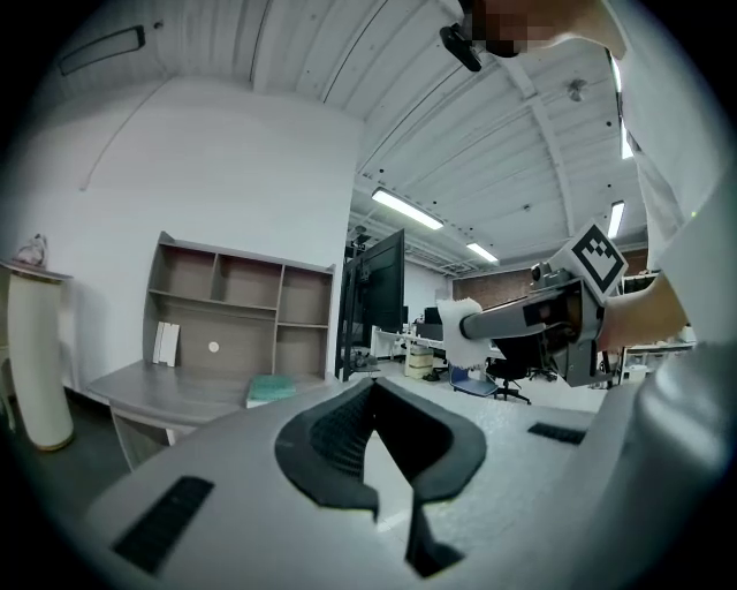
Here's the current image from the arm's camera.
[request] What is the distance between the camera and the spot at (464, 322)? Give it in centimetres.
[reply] 16.6 cm
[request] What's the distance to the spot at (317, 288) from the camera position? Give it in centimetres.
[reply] 97.7 cm
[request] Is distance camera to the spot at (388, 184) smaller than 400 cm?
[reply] yes
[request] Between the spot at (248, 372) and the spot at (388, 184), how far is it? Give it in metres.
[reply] 2.721 m
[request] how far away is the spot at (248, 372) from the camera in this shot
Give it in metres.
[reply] 0.727 m
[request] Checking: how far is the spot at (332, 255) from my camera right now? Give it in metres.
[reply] 1.041 m
